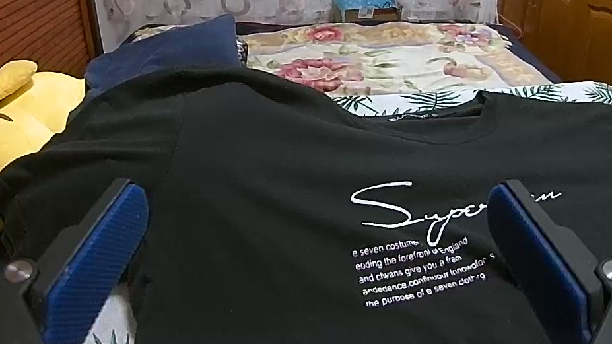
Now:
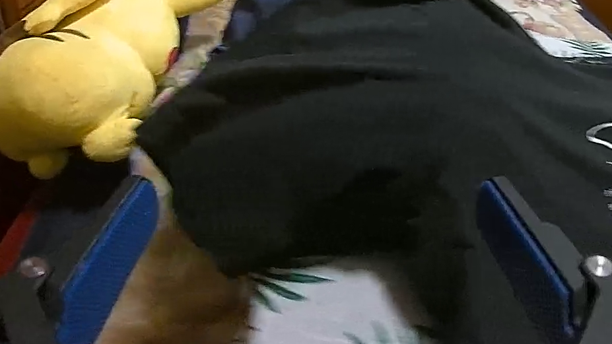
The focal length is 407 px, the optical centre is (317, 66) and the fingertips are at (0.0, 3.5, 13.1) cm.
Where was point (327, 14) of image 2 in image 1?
[120, 107]
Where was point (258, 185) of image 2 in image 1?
[43, 229]
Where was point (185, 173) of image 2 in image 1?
[12, 220]
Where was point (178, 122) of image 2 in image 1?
[5, 186]
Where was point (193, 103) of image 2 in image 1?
[12, 175]
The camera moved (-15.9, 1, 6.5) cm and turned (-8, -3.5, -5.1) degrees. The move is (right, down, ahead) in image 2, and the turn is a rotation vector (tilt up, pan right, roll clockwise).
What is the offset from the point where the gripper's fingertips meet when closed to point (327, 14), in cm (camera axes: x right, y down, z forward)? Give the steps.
Match in image 1: (120, 107)
Lens distortion: too large to triangulate
Estimated depth ≈ 26.6 cm
Right of the camera = (x - centre x) × depth / focal length = (327 - 317) × 26.6 / 407 = 0.7 cm
Down from the camera = (y - centre y) × depth / focal length = (14 - 66) × 26.6 / 407 = -3.4 cm
From the fingertips = (right, down, depth) - fingertips = (0.7, -3.4, 26.6) - (0.0, 3.5, 13.1) = (0.7, -6.9, 13.5) cm
Between the fingers? no
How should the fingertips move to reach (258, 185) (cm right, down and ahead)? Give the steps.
Match in image 1: (43, 229)
Lens distortion: too large to triangulate
Estimated depth ≈ 17.8 cm
Right of the camera ≈ -2.7 cm
Down from the camera ≈ 5.4 cm
From the fingertips = (right, down, depth) - fingertips = (-2.7, 5.4, 17.8) - (0.0, 3.5, 13.1) = (-2.7, 1.9, 4.7) cm
Between the fingers? no
